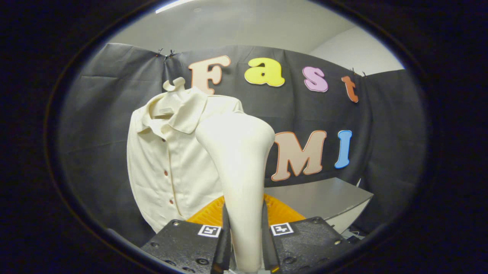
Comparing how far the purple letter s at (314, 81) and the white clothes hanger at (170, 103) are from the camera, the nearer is the white clothes hanger.
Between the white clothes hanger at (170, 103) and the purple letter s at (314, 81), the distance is 791 millimeters.
